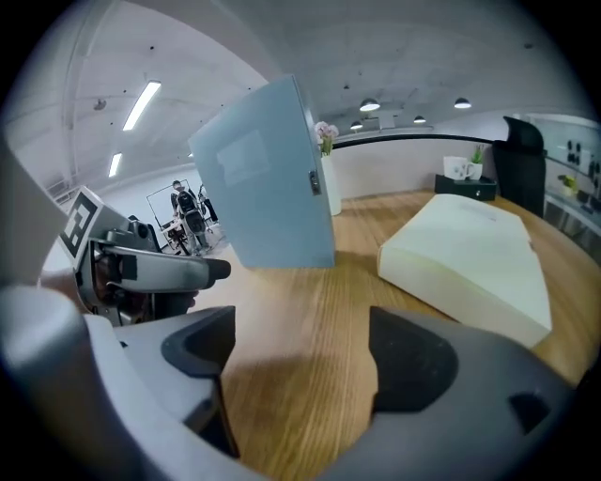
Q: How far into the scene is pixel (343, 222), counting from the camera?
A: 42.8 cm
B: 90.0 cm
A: A
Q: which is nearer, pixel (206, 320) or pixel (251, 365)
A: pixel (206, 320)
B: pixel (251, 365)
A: A
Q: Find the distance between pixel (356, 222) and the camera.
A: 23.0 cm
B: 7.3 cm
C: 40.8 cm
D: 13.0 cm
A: C
